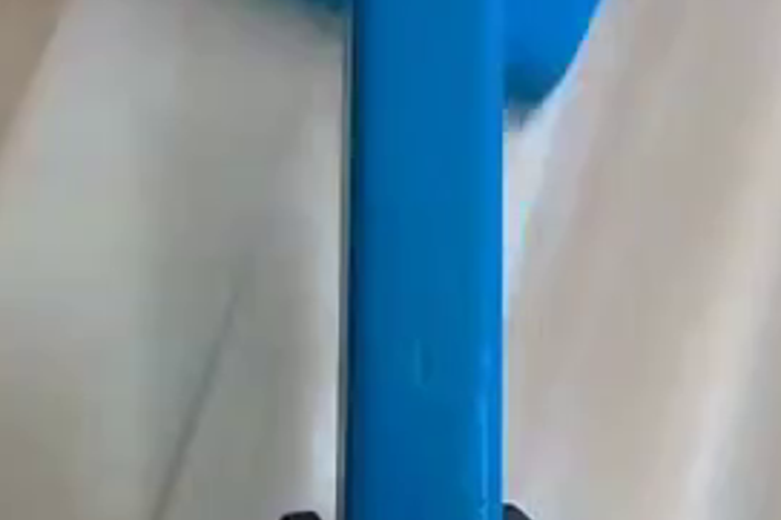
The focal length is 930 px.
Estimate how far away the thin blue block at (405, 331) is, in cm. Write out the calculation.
True span ≈ 1.5 cm
Edge pixels: (345, 331), (500, 333)
Span in the image = √((500 - 345)² + (333 - 331)²) = 155 px
Depth = focal length · true span / span in the image = 930 · 1.5 / 155 = 9.0 cm
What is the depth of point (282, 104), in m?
0.16
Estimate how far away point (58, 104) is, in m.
0.15
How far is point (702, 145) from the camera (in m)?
0.17
